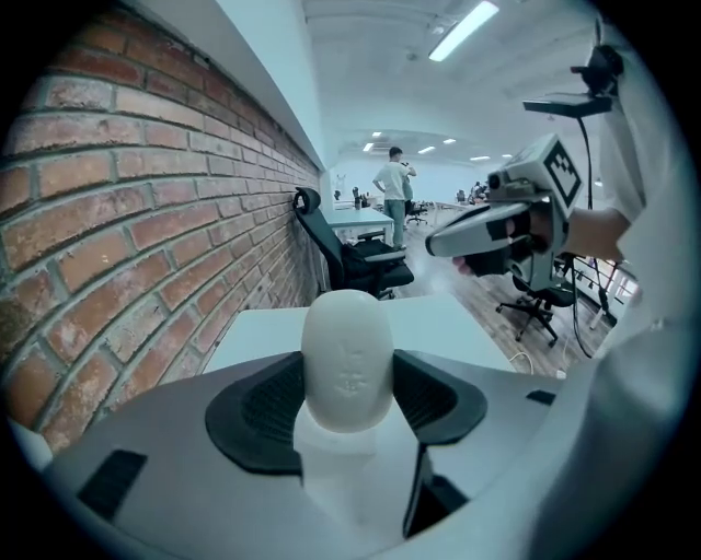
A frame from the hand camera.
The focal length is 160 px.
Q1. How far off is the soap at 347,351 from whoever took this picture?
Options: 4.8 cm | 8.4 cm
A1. 8.4 cm

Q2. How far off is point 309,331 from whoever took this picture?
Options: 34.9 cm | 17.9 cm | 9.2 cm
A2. 9.2 cm

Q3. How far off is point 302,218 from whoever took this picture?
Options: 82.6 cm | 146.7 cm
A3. 82.6 cm

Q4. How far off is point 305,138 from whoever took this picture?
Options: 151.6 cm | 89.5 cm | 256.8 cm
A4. 89.5 cm

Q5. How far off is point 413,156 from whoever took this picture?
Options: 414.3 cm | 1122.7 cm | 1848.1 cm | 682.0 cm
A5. 414.3 cm

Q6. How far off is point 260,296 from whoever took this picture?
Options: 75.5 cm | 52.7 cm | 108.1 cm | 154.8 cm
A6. 52.7 cm

